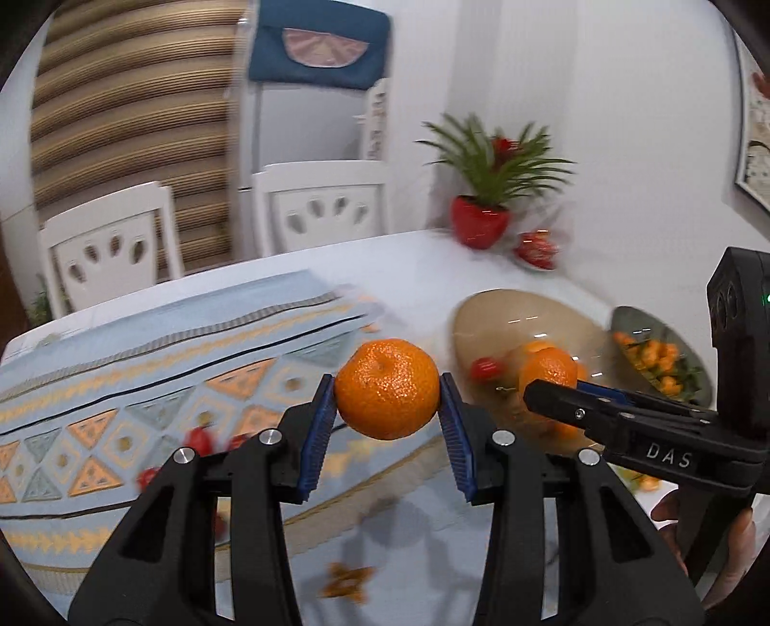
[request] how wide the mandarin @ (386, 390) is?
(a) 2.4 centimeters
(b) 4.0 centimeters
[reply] b
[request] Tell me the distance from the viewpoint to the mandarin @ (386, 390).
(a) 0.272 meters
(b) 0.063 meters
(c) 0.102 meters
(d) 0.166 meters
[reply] c
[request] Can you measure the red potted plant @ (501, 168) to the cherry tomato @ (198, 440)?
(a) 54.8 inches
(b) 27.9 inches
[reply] b
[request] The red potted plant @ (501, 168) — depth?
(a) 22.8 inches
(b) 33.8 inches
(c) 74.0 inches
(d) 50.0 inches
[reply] a
